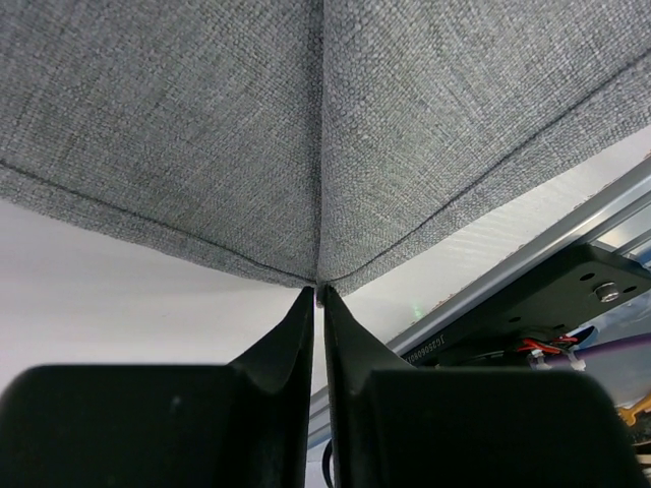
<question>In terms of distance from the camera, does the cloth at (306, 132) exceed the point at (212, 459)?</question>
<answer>Yes.</answer>
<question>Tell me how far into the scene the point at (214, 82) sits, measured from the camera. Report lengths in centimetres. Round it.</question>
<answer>The camera is 9 cm from the point at (214, 82).</answer>
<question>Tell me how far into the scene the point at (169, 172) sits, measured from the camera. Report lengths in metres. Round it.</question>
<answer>It's 0.10 m away.</answer>
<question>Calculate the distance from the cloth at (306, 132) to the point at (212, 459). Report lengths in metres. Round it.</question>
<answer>About 0.08 m apart.</answer>
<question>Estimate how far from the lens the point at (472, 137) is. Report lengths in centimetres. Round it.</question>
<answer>Around 11 cm.</answer>
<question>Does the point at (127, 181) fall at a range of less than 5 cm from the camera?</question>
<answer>No.</answer>
